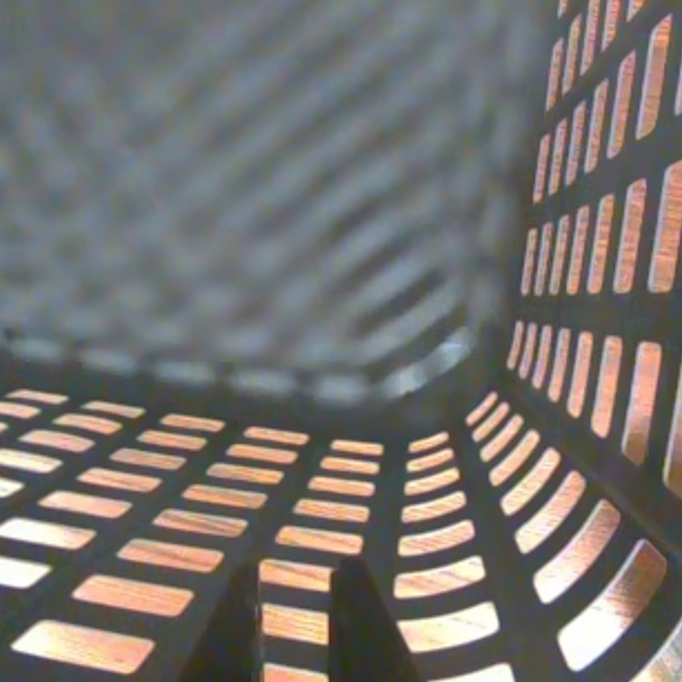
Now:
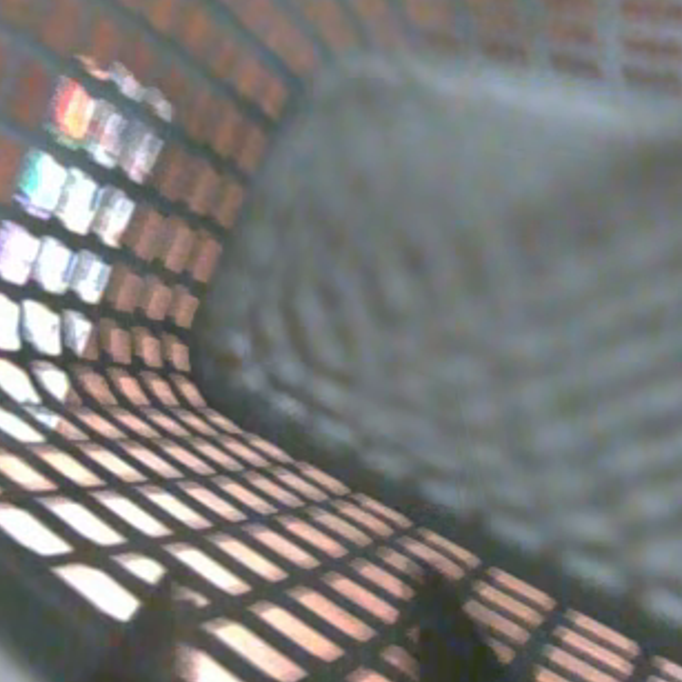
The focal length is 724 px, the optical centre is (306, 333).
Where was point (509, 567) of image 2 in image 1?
[186, 408]
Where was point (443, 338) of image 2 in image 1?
[54, 196]
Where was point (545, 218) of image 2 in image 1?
[119, 35]
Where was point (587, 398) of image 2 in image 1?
[211, 214]
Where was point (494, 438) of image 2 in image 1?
[135, 285]
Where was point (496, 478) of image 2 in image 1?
[149, 325]
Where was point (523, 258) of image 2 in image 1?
[109, 85]
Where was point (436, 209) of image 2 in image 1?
[5, 55]
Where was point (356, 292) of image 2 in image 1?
out of view
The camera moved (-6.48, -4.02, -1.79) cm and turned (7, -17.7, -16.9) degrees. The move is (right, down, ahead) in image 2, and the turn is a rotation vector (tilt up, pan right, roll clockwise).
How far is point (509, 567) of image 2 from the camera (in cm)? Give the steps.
Match in image 1: (186, 408)
Lens distortion: small
Corrected for the turn = (186, 408) rotated by (-7, 17.7, 16.9) degrees = (378, 492)
Disparity in x = 378 - 509 = -131 px
Pixels from centre = 378 - 306 = 72 px
Depth = (focal length × move right - pixels from centre × move ahead) / disparity = (724 × (-6.48) - 72 × (-1.79)) / (-131) = (-4691.52 - (-128.88)) / (-131) = -4562.64 / (-131) = 34.8 cm
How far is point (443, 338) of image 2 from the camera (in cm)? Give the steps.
Match in image 1: (54, 196)
Lens distortion: small
Corrected for the turn = (54, 196) rotated by (-7, 17.7, 16.9) degrees = (321, 259)
Disparity in x = 321 - 443 = -122 px
Pixels from centre = 321 - 306 = 15 px
Depth = (focal length × move right - pixels from centre × move ahead) / disparity = (724 × (-6.48) - 15 × (-1.79)) / (-122) = (-4691.52 - (-26.85)) / (-122) = -4664.67 / (-122) = 38.2 cm
